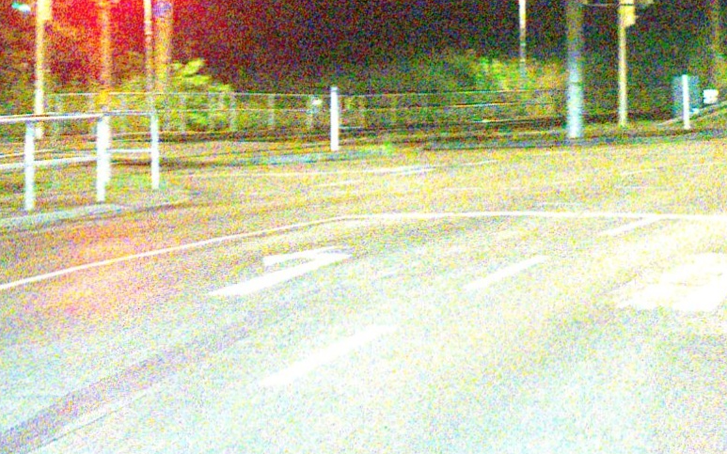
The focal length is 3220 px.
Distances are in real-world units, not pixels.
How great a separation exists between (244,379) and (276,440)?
88.3 inches

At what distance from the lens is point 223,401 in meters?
14.2

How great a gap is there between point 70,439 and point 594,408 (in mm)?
2587

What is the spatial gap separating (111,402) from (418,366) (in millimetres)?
2222

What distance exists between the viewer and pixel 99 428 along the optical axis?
13379 mm

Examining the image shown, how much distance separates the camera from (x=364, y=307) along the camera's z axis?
19341mm

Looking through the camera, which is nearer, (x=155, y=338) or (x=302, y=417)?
(x=302, y=417)

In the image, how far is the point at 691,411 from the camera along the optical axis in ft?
46.1

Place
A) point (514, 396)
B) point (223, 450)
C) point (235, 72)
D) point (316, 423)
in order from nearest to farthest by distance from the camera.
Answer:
1. point (223, 450)
2. point (316, 423)
3. point (514, 396)
4. point (235, 72)

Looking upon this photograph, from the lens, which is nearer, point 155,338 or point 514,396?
point 514,396

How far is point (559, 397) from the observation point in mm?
14564

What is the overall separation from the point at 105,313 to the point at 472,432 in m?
6.16

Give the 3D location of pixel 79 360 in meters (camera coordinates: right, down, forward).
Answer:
(-1.42, 0.66, 16.15)

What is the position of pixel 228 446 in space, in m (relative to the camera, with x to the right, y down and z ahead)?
(-0.53, 0.85, 12.58)

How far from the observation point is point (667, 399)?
14472 mm

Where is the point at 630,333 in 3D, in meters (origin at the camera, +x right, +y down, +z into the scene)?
(1.47, 0.58, 17.74)

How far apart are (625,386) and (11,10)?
184ft

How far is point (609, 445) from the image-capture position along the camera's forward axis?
504 inches

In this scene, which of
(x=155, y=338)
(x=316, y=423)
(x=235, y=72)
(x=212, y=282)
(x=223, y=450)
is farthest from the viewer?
(x=235, y=72)

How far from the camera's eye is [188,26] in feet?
262

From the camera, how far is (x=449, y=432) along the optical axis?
43.3ft

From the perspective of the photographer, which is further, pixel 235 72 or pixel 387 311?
pixel 235 72

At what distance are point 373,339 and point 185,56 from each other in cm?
6302
